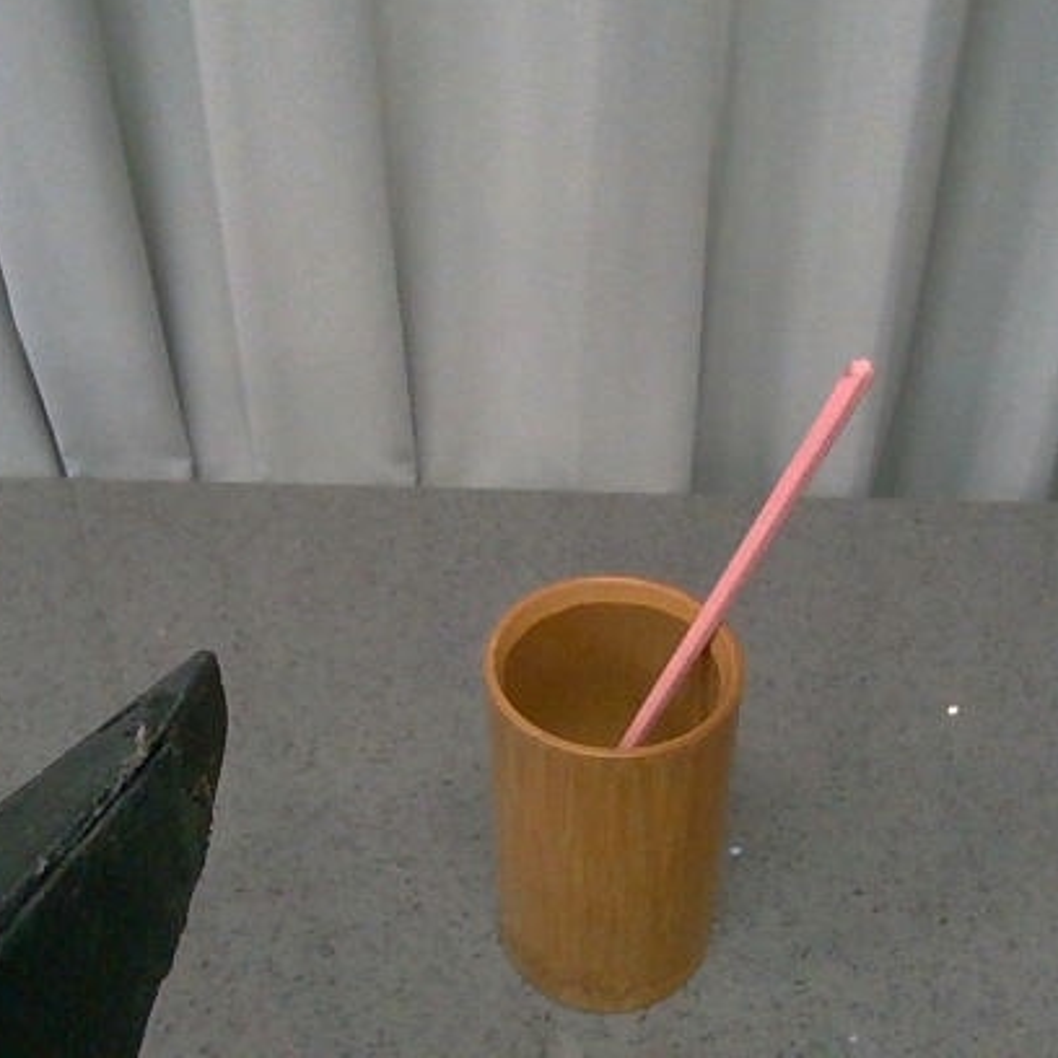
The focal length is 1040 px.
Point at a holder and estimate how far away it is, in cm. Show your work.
Pixel: (613, 810)
Endpoints: (496, 794), (727, 794)
Apparent size = 727 - 496 = 231 px
Physical size: about 7.2 cm
Depth = focal length * physical size / apparent size = 1040 * 7.2 / 231 = 32.4 cm
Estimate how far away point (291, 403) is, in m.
0.609
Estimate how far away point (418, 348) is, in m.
0.617
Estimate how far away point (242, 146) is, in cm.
52.0
